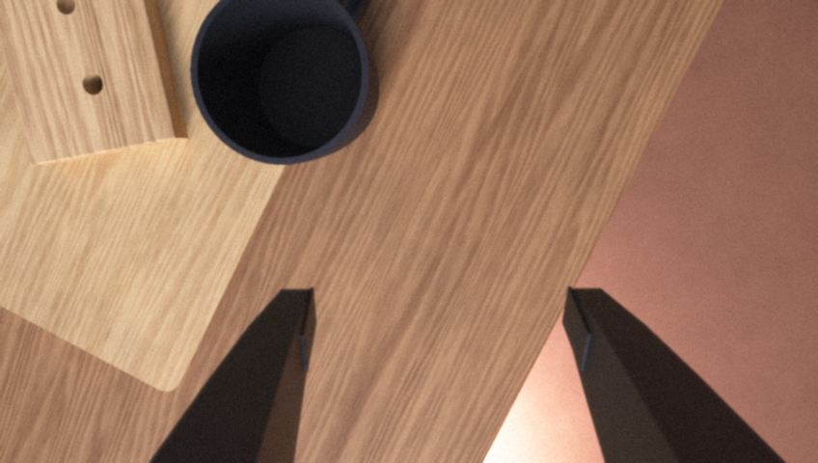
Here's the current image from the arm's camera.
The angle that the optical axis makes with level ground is 81°.
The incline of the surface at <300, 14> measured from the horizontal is 85°.
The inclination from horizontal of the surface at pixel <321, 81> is 0°.
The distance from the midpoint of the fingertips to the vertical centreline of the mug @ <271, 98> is 4 inches.
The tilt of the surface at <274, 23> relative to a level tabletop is 85°.
